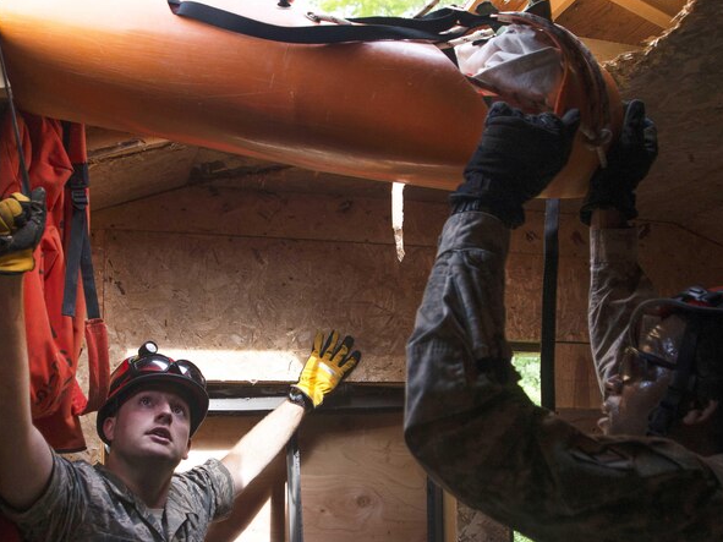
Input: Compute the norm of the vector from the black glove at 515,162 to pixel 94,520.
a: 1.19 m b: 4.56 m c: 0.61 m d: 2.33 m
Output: a
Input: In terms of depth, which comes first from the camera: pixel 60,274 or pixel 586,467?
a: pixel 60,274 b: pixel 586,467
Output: b
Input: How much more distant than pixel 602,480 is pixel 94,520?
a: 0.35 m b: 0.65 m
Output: b
